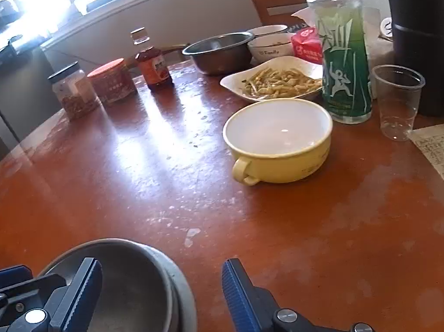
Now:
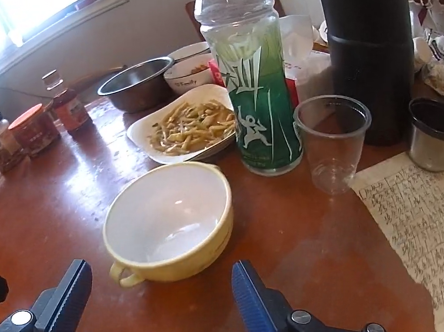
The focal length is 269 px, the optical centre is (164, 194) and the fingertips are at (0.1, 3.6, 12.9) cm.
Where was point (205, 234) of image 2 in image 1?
[316, 140]
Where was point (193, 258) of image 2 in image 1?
[308, 156]
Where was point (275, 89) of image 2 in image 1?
[358, 53]
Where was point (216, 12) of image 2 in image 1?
out of view
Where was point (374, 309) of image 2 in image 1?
[436, 217]
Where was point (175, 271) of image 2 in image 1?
[292, 166]
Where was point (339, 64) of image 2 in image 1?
[400, 46]
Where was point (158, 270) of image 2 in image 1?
[280, 162]
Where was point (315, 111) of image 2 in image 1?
[387, 74]
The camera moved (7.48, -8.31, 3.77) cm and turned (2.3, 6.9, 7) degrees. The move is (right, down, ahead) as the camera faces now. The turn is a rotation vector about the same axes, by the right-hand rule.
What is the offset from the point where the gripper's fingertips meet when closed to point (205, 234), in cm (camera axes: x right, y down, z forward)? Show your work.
Same point in image 1: (316, 140)
Lens distortion: too large to triangulate
Depth by eye ~ 23.2 cm
Right of the camera ~ 3.6 cm
Down from the camera ~ 3.6 cm
From the fingertips = (right, down, depth) - fingertips = (3.6, 3.6, 23.2) - (0.1, 3.6, 12.9) = (3.5, 0.0, 10.3) cm
Between the fingers? no
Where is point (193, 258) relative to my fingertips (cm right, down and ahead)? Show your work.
Same point in image 1: (308, 156)
Lens distortion: too large to triangulate
Depth by eye ~ 18.3 cm
Right of the camera = (x - centre x) * depth / focal length = (193 - 164) * 18.3 / 269 = 2.0 cm
Down from the camera = (y - centre y) * depth / focal length = (258 - 194) * 18.3 / 269 = 4.4 cm
From the fingertips = (right, down, depth) - fingertips = (2.0, 4.4, 18.3) - (0.1, 3.6, 12.9) = (1.9, 0.8, 5.4) cm
Between the fingers? no
